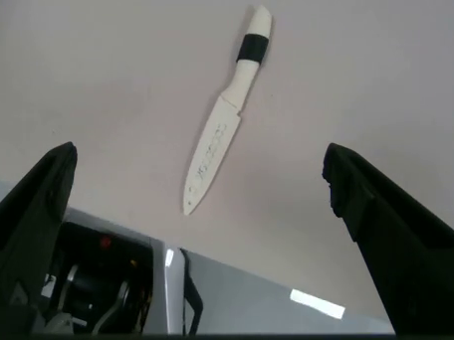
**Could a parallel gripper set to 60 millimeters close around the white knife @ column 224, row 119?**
yes

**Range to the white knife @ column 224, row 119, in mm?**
296 millimeters

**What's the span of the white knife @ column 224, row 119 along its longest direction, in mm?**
200 millimeters

